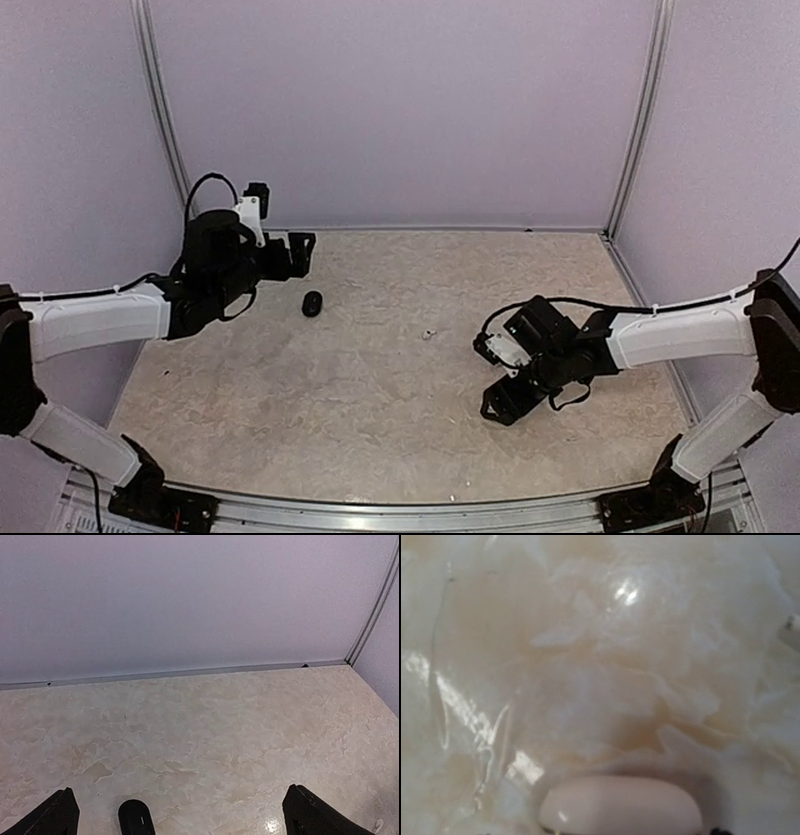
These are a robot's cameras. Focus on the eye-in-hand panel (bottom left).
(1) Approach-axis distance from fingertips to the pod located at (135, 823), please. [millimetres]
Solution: 101 mm
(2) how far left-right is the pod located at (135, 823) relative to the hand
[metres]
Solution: left 0.05 m
